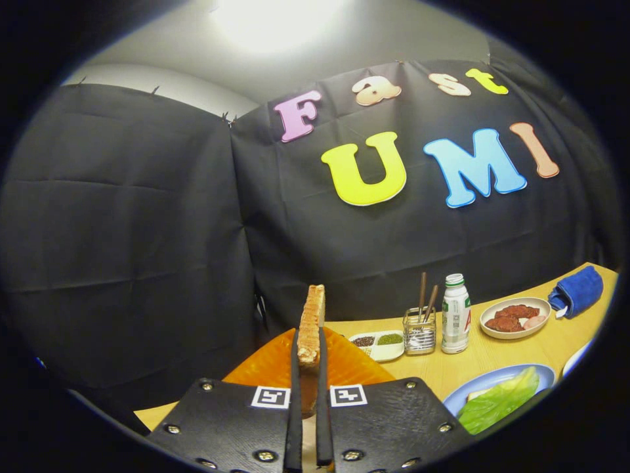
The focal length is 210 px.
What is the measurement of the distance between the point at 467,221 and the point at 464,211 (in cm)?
4.3

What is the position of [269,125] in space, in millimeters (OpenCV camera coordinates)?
(-226, -649, 922)

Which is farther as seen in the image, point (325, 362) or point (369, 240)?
point (369, 240)

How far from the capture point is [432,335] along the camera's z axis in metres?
0.360

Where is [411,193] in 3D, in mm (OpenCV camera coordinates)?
(339, -174, 677)

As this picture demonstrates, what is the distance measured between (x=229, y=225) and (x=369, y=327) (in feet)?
2.321

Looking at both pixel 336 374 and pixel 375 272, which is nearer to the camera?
pixel 336 374

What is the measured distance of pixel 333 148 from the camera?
81.3 centimetres

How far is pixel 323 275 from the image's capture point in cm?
78.7

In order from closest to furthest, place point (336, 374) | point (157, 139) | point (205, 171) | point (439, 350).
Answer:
1. point (336, 374)
2. point (439, 350)
3. point (157, 139)
4. point (205, 171)

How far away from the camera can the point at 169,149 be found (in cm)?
62.7

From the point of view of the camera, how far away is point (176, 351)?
18.95 inches

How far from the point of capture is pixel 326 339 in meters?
0.116

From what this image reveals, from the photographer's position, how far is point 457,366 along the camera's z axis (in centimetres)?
26.2

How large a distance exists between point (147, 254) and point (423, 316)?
81.4 centimetres

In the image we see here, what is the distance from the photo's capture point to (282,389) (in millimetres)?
61

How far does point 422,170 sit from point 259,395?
80.9cm

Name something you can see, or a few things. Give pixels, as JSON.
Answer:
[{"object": "greens", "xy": [499, 400]}, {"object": "blue plate", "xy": [544, 374]}]
